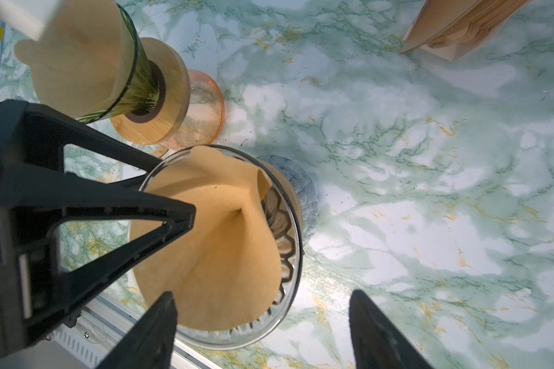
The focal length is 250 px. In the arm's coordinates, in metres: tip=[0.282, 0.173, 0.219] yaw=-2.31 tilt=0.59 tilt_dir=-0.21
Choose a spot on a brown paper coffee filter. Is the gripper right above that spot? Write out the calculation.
Brown paper coffee filter: at (217, 286)
Where the gripper would land: (284, 263)
Gap right in the picture ≈ -0.044 m
Gap up in the picture ≈ -0.020 m
Picture right, in the arm's axes = (cos(yaw), sin(yaw)) = (cos(-2.31), sin(-2.31)) = (-0.674, -0.739)
Picture up, in the arm's axes = (-sin(yaw), cos(yaw)) = (0.739, -0.674)
Move = gap right × picture right + gap up × picture up = -0.044 × (-0.674, -0.739) + (-0.020) × (0.739, -0.674) = (0.015, 0.046) m
Target = tip + move = (0.282, 0.173) + (0.015, 0.046) = (0.297, 0.219) m
Distance to move = √(0.015² + 0.046²) = 0.048 m
Lined up (within 0.02 m)? 0.048 ≥ 0.02, so no
